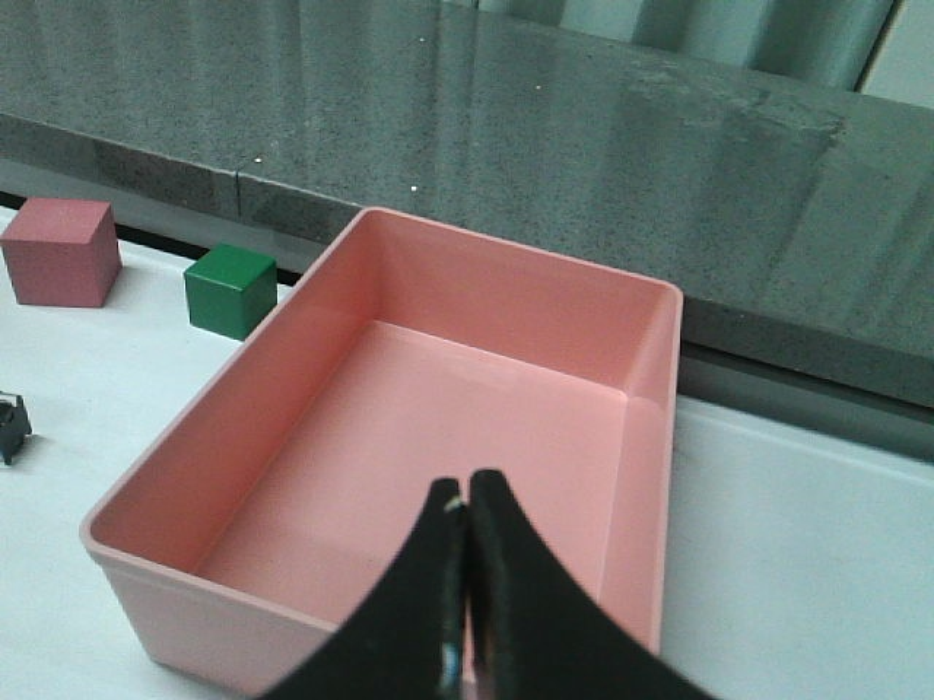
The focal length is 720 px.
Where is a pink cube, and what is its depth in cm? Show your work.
Pixel: (60, 241)
Edge pixels: (60, 199), (60, 305)
Size in the image = 305 − 199 = 106 px
Physical size ≈ 8.2 cm
Depth = focal length × physical size / size in the image = 720 × 8.2 / 106 = 55.7 cm
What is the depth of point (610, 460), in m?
0.500
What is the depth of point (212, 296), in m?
0.534
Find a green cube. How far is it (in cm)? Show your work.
Pixel: (231, 283)
Edge pixels: (217, 332), (241, 248)
Size in the image = √((241 − 217)² + (332 − 248)²) = 87 px
Physical size ≈ 6.7 cm
Depth = focal length × physical size / size in the image = 720 × 6.7 / 87 = 55.4 cm
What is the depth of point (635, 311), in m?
0.518
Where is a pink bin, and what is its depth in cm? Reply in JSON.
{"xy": [432, 350], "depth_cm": 56.6}
